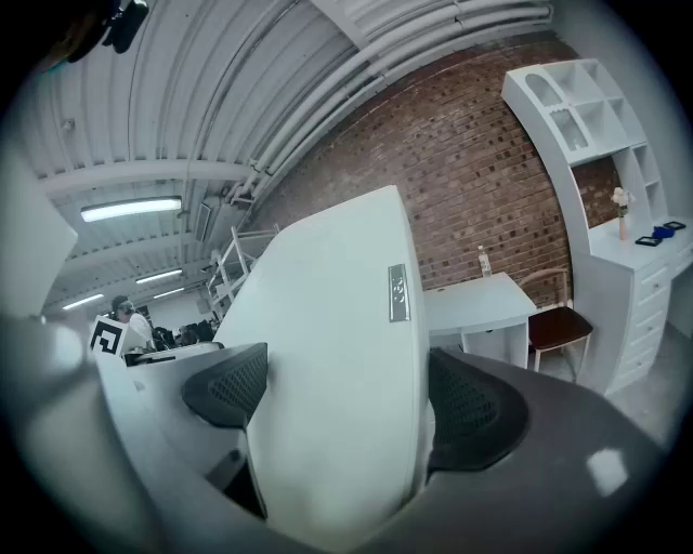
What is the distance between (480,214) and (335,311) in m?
1.317

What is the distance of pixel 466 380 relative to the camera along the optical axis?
4.6 centimetres

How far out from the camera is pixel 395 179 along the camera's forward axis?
1.193 metres

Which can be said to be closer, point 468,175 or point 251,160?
point 468,175

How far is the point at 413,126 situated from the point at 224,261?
272.4 cm

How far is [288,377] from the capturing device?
7.9 centimetres

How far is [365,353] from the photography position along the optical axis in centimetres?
7.1

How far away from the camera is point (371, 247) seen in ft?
0.367

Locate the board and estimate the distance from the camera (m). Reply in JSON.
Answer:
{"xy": [325, 325], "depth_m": 0.093}

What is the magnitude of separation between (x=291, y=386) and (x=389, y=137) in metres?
1.620

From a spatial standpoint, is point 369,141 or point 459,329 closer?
point 459,329

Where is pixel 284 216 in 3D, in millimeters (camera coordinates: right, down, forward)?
(-830, -732, 2069)

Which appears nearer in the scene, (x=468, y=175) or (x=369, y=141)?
(x=468, y=175)

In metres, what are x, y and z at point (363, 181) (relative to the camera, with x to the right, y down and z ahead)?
(0.154, -0.806, 1.353)

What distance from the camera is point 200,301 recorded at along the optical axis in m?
4.531

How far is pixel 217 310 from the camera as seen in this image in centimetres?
346.5

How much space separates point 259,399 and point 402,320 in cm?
8.8

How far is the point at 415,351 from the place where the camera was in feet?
0.203
